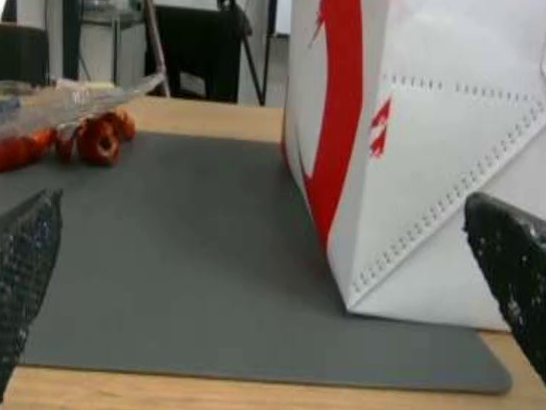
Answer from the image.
**I want the one farther from the camera, point column 269, row 272 or point column 116, row 30. Reply in plain English.**
Between point column 269, row 272 and point column 116, row 30, the object deeper in the scene is point column 116, row 30.

**I want the one farther from the camera, point column 393, row 137 or point column 121, row 207. Reply in plain English.**
Between point column 393, row 137 and point column 121, row 207, the object deeper in the scene is point column 121, row 207.

**I want the one farther from the camera, point column 91, row 12 or point column 181, row 42. Reply in plain English.**
Between point column 91, row 12 and point column 181, row 42, the object deeper in the scene is point column 181, row 42.

**Find the depth of point column 461, row 182. Round it. Reply in plain English.**
From where the picture was taken, point column 461, row 182 is about 0.27 m away.

